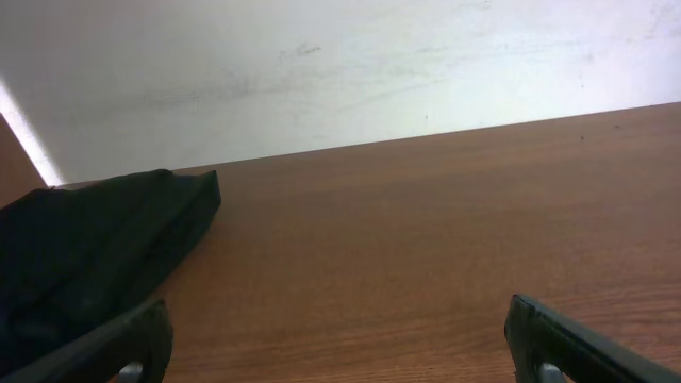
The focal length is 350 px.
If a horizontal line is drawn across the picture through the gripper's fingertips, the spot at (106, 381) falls below it.
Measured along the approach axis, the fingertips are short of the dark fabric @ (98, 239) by 22.0 cm.
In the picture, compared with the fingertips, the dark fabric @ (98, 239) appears higher.
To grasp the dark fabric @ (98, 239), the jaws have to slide left.
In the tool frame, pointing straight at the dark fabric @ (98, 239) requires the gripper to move down.
